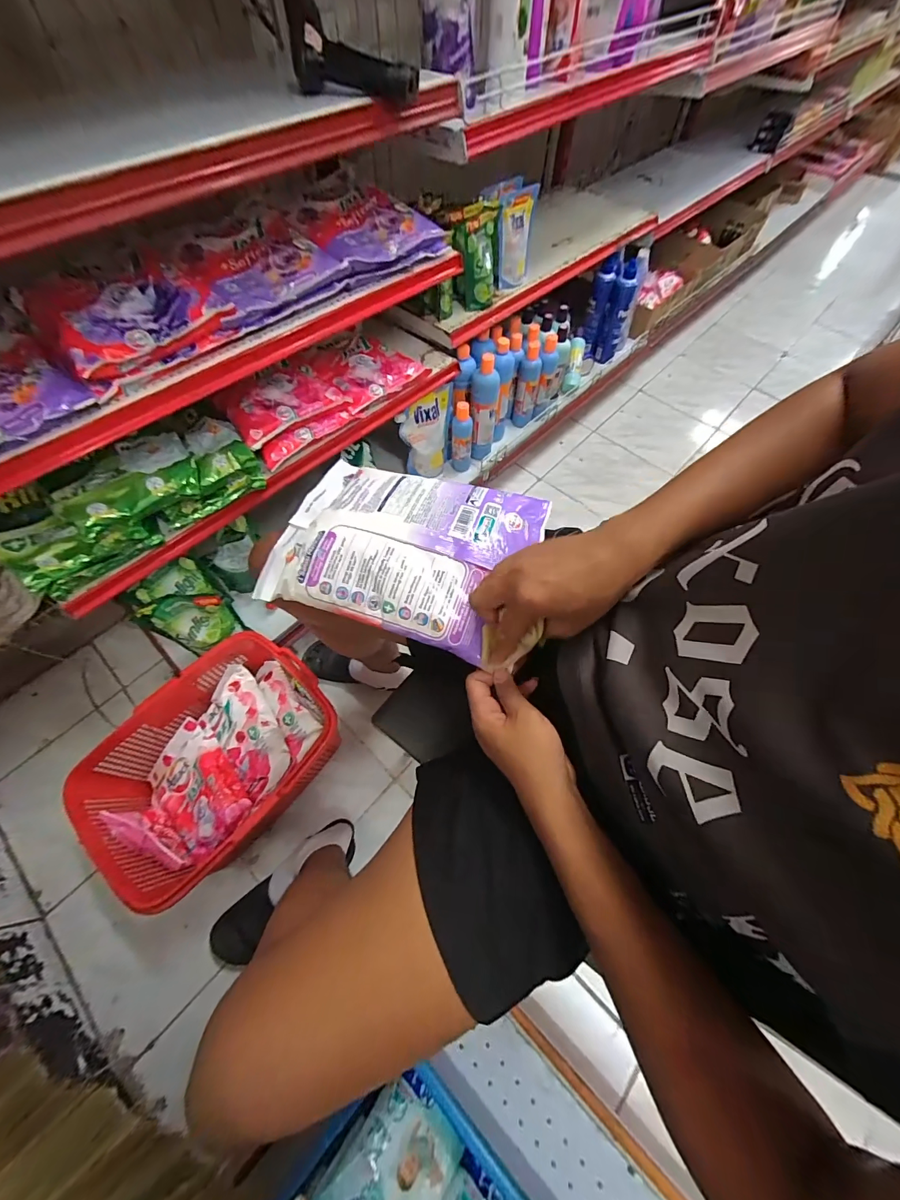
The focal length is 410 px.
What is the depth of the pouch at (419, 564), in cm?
43.3
